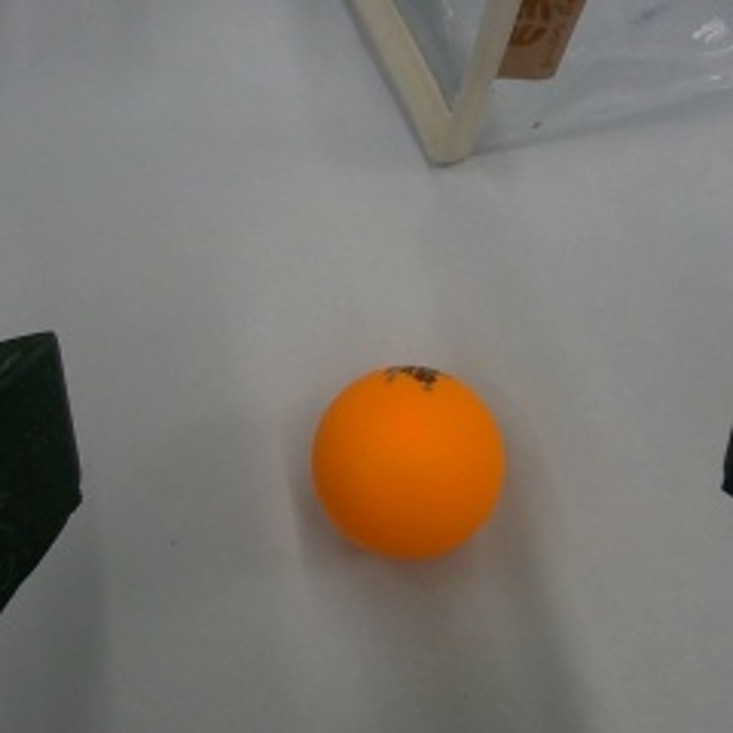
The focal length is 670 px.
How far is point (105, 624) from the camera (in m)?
0.15
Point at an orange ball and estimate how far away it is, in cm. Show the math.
Position in the image: (410, 462)
Edges: (313, 464), (505, 464)
Size in the image = 505 - 313 = 192 px
Physical size: about 3.9 cm
Depth = focal length * physical size / size in the image = 670 * 3.9 / 192 = 13.6 cm
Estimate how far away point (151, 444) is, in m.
0.17
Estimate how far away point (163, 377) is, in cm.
17.2
